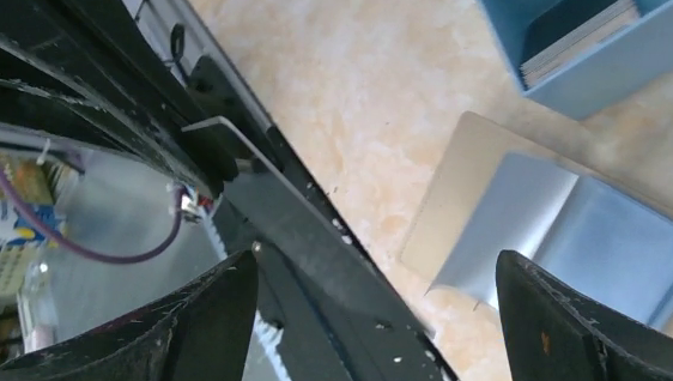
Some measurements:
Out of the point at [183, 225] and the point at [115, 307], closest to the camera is the point at [183, 225].
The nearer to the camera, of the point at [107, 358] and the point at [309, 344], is the point at [107, 358].
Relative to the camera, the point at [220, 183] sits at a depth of 15 centimeters.
